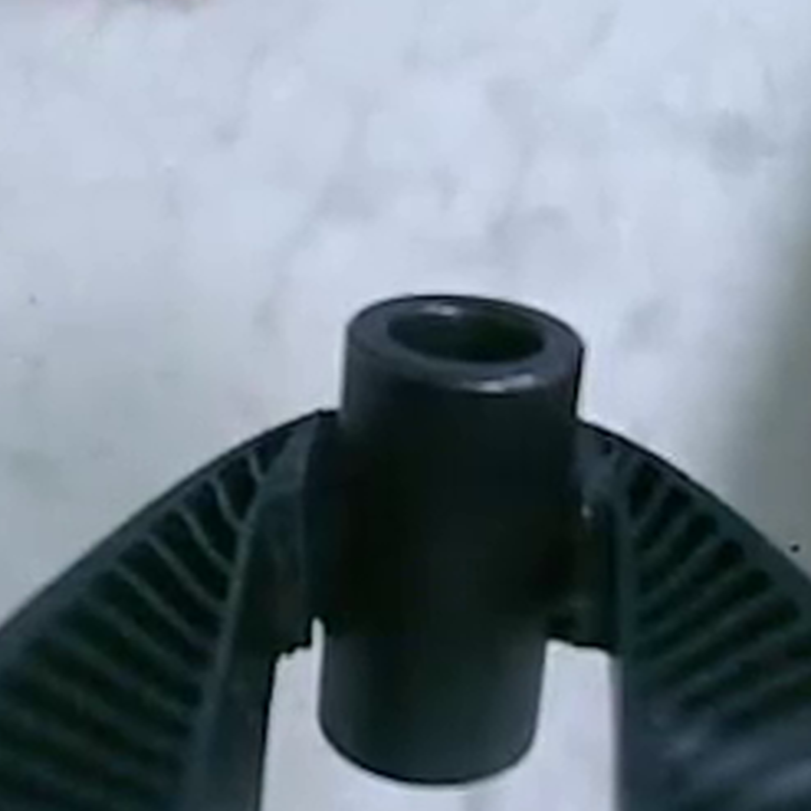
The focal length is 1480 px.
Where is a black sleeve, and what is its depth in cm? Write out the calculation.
Position in the image: (458, 526)
Edge pixels: (438, 781), (466, 296)
Size in the image = sqrt((466 - 438)^2 + (781 - 296)^2) = 486 px
Real size ≈ 4.3 cm
Distance = focal length * real size / size in the image = 1480 * 4.3 / 486 = 13.1 cm
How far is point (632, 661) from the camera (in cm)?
9.9
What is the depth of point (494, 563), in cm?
12.4
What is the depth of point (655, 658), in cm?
9.9
